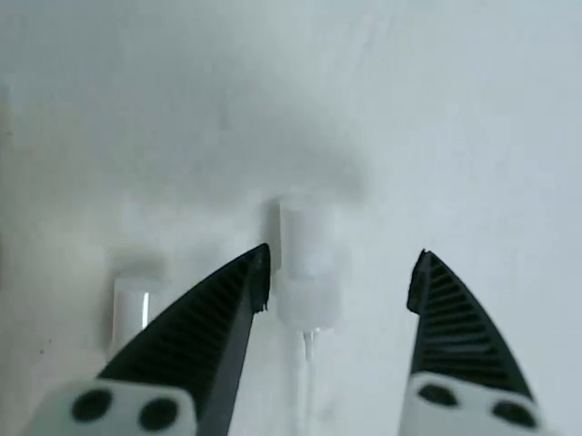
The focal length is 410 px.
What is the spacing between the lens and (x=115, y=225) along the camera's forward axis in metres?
0.145

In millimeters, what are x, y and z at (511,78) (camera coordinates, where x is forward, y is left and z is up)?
(151, -78, 51)

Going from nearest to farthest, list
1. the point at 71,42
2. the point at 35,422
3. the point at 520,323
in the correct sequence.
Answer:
1. the point at 35,422
2. the point at 71,42
3. the point at 520,323

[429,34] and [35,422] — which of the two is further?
[429,34]

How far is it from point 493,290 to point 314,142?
9.5cm

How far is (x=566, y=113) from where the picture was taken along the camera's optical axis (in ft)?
0.507

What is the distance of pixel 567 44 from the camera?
0.150 meters

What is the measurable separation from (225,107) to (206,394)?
0.313 ft

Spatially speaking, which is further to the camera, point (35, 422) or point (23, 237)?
point (23, 237)

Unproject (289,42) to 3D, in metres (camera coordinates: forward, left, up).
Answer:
(0.141, 0.003, 0.060)

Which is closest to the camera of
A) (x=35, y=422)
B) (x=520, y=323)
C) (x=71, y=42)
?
(x=35, y=422)

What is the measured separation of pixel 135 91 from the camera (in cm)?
13.9

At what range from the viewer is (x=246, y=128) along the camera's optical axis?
14.4cm

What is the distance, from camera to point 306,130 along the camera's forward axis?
147mm

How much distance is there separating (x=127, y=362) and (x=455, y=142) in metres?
0.130

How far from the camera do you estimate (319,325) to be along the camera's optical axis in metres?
0.156

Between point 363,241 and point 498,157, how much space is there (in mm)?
60

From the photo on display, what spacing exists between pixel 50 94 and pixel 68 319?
0.260 ft

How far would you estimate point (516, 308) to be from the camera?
170mm

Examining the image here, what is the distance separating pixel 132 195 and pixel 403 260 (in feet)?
0.339

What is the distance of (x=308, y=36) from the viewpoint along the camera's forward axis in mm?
141

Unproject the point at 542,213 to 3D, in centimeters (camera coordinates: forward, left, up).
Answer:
(16.3, -9.7, 0.2)
